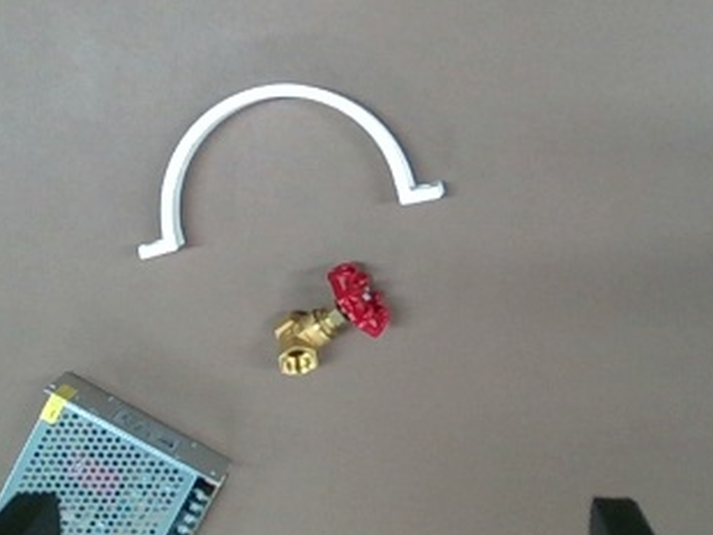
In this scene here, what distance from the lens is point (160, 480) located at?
0.601m

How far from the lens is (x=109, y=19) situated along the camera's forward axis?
1.894 feet

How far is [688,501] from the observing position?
61.2 centimetres

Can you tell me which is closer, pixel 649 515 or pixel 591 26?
pixel 591 26

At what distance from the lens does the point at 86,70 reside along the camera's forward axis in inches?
23.01

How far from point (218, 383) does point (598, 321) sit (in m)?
0.260

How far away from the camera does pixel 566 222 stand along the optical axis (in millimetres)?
582

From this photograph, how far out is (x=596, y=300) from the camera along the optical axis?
1.936 feet

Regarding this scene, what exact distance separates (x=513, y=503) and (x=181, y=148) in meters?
0.327

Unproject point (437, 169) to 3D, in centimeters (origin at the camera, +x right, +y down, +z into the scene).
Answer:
(5.3, -6.4, 58.1)

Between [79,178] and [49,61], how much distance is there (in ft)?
0.261

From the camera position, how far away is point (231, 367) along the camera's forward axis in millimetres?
616

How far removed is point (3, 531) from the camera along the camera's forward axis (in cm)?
13.8

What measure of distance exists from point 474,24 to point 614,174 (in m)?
0.133

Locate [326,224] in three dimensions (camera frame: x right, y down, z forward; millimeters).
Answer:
(-20, -29, 593)

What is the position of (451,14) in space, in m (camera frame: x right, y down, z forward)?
(0.061, -0.162, 0.562)

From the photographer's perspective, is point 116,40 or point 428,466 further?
point 428,466

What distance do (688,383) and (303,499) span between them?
0.273 metres

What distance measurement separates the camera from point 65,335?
620 millimetres

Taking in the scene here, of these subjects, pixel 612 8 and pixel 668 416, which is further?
pixel 668 416

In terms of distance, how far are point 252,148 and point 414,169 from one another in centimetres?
10.7
